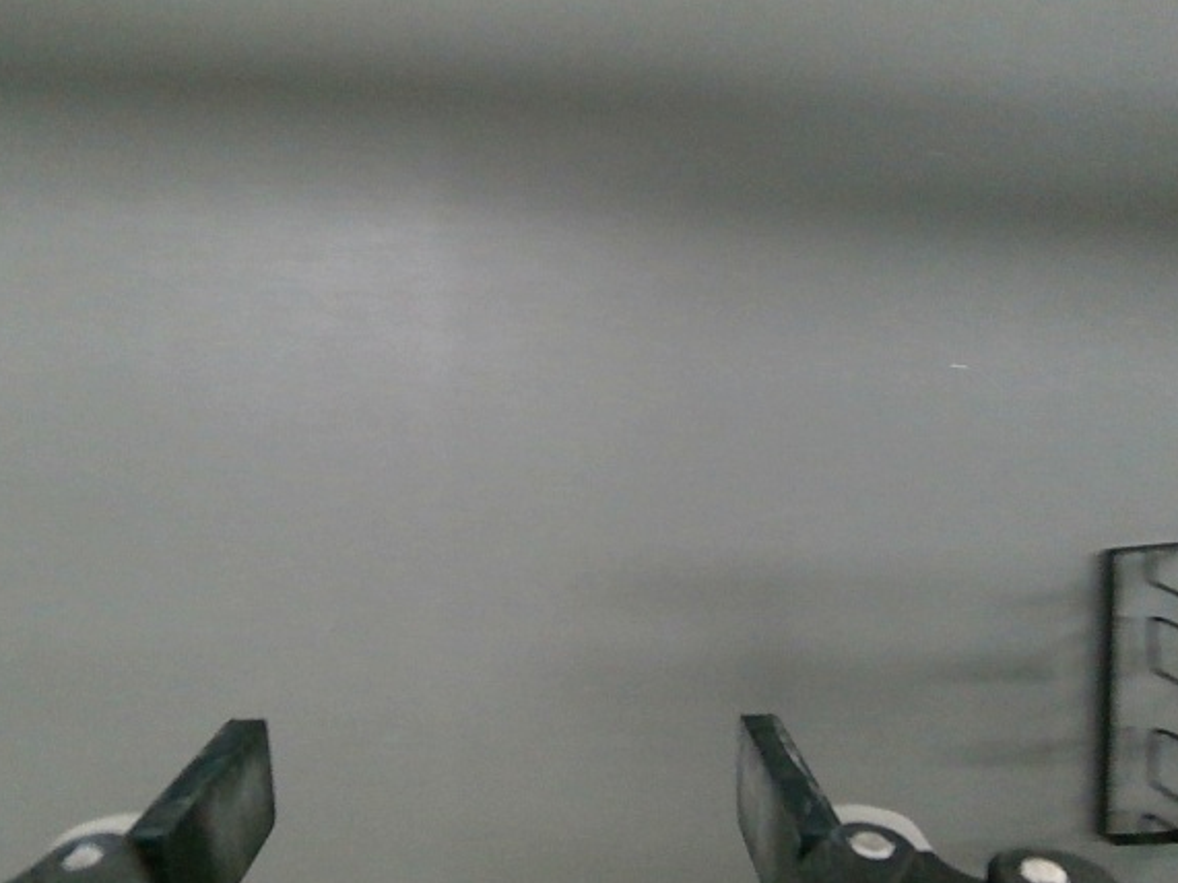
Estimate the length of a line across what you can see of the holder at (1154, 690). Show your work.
Physical size ≈ 23.1 cm
Opposite edges: (1152, 545), (1152, 842)
Size in the image = 842 − 545 = 297 px
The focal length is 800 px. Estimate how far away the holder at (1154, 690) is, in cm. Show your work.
Distance from the camera = focal length × physical size ÷ size in the image = 800 × 23.1 ÷ 297 = 62.2 cm
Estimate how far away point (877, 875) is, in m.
0.10
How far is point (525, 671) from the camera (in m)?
0.60
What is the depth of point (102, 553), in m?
0.59
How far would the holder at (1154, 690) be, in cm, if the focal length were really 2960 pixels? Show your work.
Distance from the camera = focal length × physical size ÷ size in the image = 2960 × 23.1 ÷ 297 = 230.2 cm
